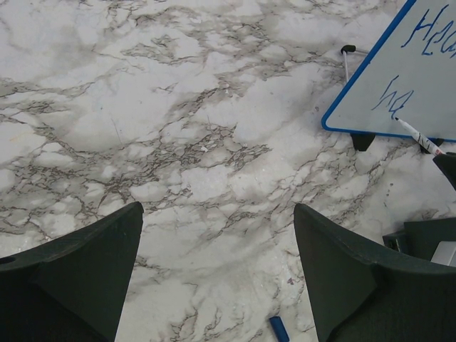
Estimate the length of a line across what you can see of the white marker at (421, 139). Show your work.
Physical span: about 7.6 cm
Edges: (395, 117), (439, 154)
Apparent span = sqrt((439 - 395)^2 + (154 - 117)^2) = 57 px
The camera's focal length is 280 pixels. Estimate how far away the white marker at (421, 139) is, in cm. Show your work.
Depth = focal length * physical span / apparent span = 280 * 7.6 / 57 = 37.3 cm
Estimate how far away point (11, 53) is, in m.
0.296
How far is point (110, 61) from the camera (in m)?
0.328
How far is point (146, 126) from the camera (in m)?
0.327
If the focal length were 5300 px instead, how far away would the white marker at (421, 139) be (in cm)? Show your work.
Depth = focal length * physical span / apparent span = 5300 * 7.6 / 57 = 706.7 cm
